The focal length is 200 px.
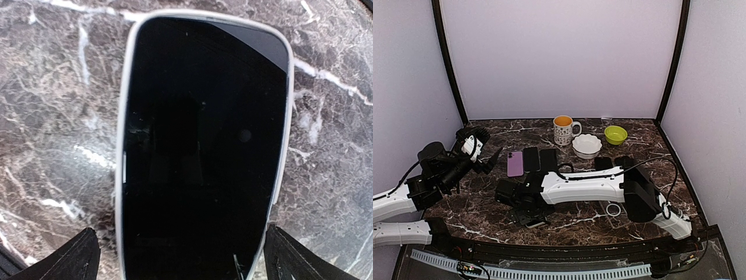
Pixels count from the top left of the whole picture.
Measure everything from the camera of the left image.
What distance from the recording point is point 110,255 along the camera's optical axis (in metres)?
0.10

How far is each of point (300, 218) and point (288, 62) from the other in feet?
0.29

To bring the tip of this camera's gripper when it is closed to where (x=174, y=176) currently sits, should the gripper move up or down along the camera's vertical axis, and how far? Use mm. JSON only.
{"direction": "up", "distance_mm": 35}

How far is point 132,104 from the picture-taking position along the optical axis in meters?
0.09

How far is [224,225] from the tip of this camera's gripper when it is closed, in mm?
24

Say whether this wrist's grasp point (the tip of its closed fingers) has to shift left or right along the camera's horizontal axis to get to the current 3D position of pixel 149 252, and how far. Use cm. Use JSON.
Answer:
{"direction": "left", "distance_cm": 1.8}

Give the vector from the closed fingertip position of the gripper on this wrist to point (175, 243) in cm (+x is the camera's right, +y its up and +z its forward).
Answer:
(-0.3, -0.3, 0.4)

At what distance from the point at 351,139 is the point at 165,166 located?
4.52 inches

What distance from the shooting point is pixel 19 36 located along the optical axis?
0.08 m

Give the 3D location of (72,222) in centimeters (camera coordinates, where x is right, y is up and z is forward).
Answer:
(-6.4, -4.8, 10.0)

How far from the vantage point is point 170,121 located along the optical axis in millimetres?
89

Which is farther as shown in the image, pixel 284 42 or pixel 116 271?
pixel 116 271

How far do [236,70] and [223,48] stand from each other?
1.2cm

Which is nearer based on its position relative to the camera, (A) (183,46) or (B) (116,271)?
(A) (183,46)

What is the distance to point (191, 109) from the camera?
0.289ft

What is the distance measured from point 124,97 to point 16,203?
0.350 feet

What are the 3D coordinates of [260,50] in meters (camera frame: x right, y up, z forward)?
(0.038, 0.043, 0.084)

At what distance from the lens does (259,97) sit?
87 millimetres

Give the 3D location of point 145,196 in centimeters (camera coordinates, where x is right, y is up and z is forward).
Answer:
(-1.7, -2.7, 9.4)

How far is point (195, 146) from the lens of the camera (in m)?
0.09

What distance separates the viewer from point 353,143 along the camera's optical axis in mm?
94

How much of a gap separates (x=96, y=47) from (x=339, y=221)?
0.611ft

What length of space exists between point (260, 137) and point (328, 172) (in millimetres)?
55

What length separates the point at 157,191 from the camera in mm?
94
